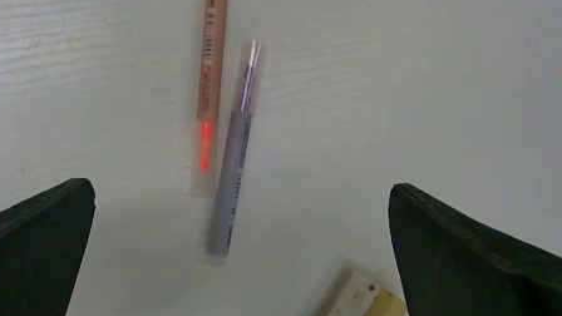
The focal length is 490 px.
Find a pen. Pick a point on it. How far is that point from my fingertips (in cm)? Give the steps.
Where the fingertips would meet: at (237, 191), depth ≈ 14.9 cm
Pen: at (226, 202), depth ≈ 25.6 cm
Ahead = object depth − fingertip depth = 25.6 − 14.9 = 10.7 cm
Right of the fingertips ≈ -1.0 cm
Down from the fingertips ≈ 1.8 cm
Total distance = √(ahead² + right² + down²) = √(10.7² + (-1.0)² + 1.8²) = 10.9 cm
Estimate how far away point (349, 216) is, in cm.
28.5
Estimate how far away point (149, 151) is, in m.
0.249
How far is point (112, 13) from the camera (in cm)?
24.3
